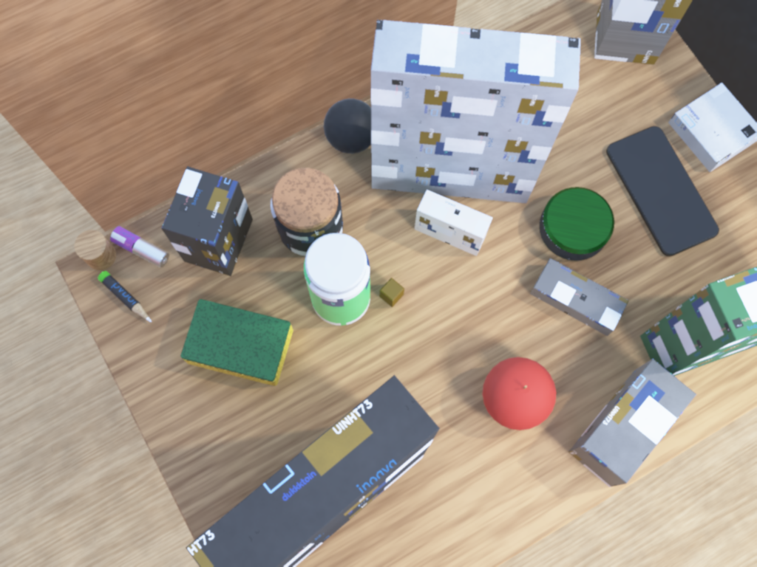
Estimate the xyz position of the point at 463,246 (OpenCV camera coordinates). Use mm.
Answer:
(102, -44, 1069)

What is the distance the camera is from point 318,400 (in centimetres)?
103.1

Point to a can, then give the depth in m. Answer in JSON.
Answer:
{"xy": [576, 224], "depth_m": 1.055}

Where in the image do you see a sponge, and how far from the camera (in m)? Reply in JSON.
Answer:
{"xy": [237, 342], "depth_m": 1.012}

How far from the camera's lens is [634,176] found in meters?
1.101

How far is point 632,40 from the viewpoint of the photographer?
1.105 metres

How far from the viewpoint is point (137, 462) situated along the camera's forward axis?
176.6 cm

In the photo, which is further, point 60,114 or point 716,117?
point 60,114

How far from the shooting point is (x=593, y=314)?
3.385 feet

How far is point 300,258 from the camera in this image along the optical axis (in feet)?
3.538

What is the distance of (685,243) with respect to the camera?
1077 millimetres

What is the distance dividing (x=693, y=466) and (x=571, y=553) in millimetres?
302

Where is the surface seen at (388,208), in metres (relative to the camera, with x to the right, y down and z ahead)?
(0.012, -0.092, 1.097)

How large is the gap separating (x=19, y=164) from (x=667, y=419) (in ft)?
4.997

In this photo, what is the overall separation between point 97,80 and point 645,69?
838 mm

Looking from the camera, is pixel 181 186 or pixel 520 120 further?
pixel 181 186

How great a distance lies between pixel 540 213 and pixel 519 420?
272mm

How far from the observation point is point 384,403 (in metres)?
0.740

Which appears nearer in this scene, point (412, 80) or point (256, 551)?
point (256, 551)
